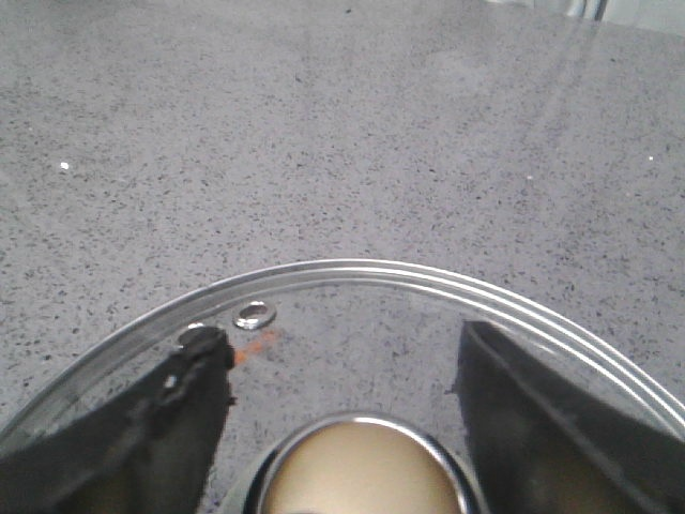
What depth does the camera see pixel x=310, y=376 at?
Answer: 20.3 centimeters
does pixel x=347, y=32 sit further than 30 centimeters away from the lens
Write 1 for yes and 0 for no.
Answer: 1
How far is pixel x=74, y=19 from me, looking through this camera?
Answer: 48.9 centimeters
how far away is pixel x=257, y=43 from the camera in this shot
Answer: 45.1 centimeters
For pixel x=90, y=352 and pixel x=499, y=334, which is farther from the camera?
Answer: Pixel x=90, y=352
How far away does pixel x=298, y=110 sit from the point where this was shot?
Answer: 36.2 centimeters
